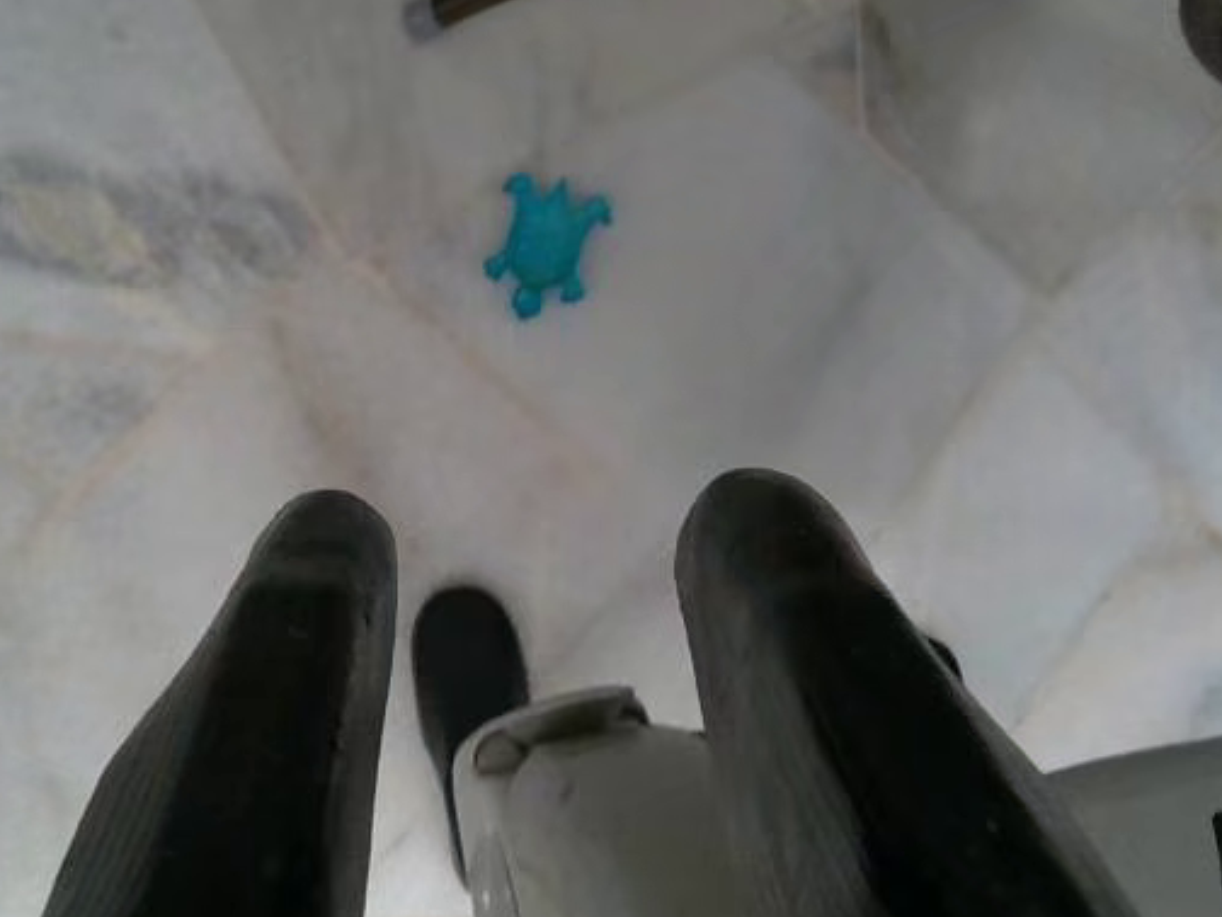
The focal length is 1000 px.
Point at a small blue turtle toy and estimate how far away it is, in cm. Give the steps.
Pixel: (541, 243)
Opposite edges: (529, 318), (564, 181)
Size in the image = √((564 − 529)² + (318 − 181)²) = 141 px
Real size ≈ 9.1 cm
Distance from the camera = focal length × real size / size in the image = 1000 × 9.1 / 141 = 64.5 cm
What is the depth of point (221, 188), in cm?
65.2
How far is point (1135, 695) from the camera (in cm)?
66.6
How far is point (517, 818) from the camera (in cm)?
28.9
